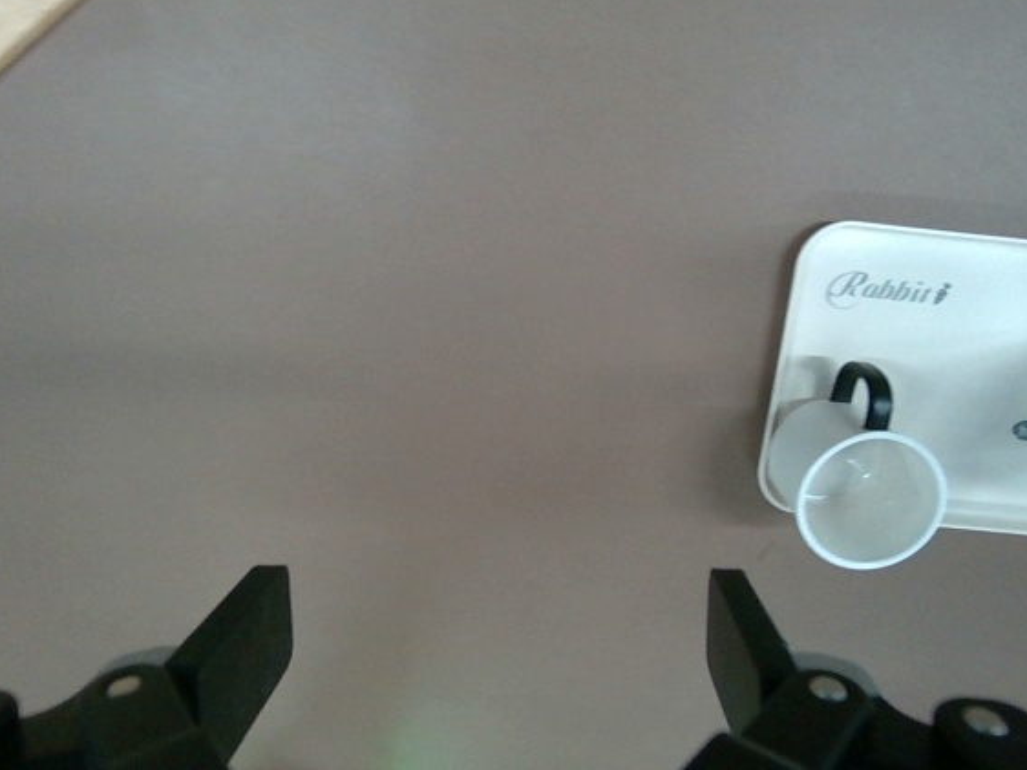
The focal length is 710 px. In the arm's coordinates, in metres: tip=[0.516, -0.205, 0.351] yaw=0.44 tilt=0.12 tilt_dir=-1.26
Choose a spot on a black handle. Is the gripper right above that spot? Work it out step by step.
Black handle: pixel (879, 403)
Where the gripper would land: (536, 323)
Gap right in the image ≈ 0.219 m
Gap up in the image ≈ -0.041 m
Image right, in the arm's axes = (cos(yaw), sin(yaw)) = (cos(0.44), sin(0.44)) = (0.905, 0.426)
Image up, in the arm's axes = (-sin(yaw), cos(yaw)) = (-0.426, 0.905)
Move = gap right × image right + gap up × image up = 0.219 × (0.905, 0.426) + (-0.041) × (-0.426, 0.905) = (0.216, 0.056) m
Target = tip + move = (0.516, -0.205) + (0.216, 0.056) = (0.732, -0.149) m
Length of the move = √(0.216² + 0.056²) = 0.223 m
Lined up (within 0.02 m)? 0.223 ≥ 0.02, so no
